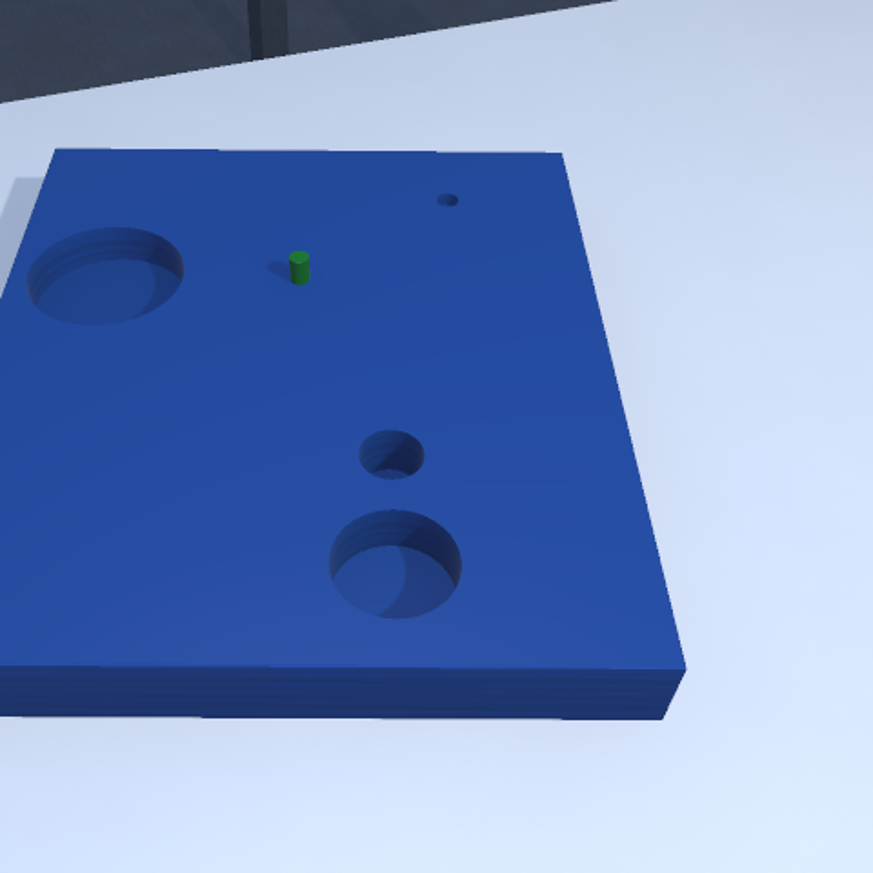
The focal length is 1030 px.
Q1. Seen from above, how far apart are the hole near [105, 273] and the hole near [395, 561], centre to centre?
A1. about 5.4 inches

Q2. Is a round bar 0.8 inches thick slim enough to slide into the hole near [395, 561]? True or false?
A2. true

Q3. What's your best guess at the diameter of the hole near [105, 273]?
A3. about 1.9 inches

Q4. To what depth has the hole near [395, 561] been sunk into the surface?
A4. about 0.6 inches

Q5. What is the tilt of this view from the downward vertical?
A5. about 43 deg

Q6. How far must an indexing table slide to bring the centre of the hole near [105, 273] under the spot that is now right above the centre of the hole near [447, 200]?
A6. about 4.5 inches

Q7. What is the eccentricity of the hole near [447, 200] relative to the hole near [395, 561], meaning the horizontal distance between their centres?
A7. about 5.9 inches

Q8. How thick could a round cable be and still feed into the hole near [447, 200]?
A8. about 0.3 inches

